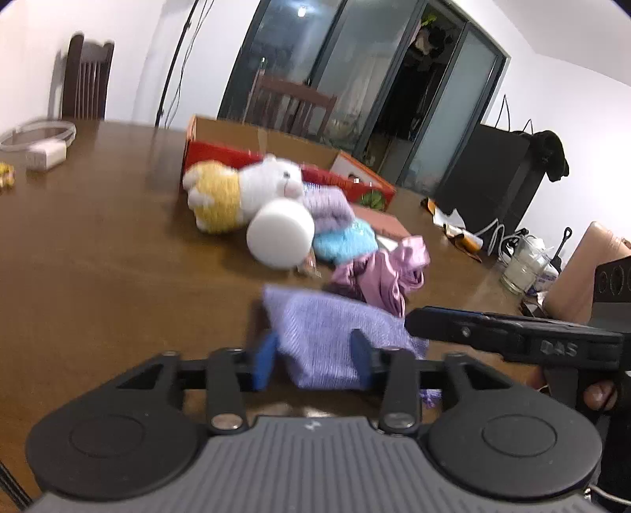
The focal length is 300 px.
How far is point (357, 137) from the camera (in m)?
2.22
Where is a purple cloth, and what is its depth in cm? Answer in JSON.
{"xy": [379, 278], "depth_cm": 24.3}
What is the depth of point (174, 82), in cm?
142.1
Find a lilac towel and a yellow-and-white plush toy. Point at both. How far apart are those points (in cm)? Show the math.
Lilac towel: at (329, 209), depth ≈ 31.7 cm
Yellow-and-white plush toy: at (224, 196), depth ≈ 26.2 cm
Difference in the image plane ≈ 10.1 cm
Depth difference = 31.7 - 26.2 = 5.5 cm
Total distance = √(difference in the image plane² + depth difference²) = √(10.1² + 5.5²) = 11.5 cm
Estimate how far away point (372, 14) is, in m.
1.59
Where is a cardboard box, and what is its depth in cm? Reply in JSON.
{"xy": [355, 182], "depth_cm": 42.5}
